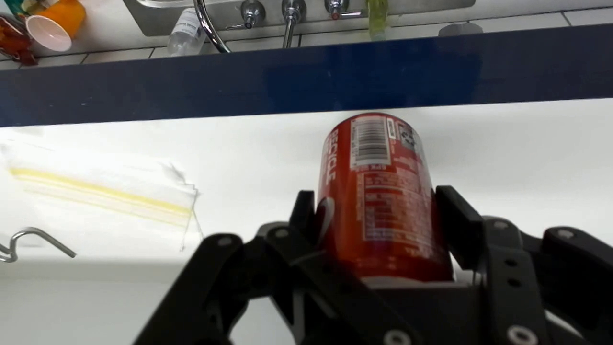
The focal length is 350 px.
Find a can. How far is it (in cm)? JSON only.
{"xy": [377, 217], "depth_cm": 12.9}
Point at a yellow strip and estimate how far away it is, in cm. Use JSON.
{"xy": [20, 171], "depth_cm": 29.8}
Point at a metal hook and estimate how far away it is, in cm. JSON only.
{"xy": [32, 230], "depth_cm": 39.0}
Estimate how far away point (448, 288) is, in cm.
9.5
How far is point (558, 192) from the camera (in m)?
0.263
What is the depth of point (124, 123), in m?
0.242
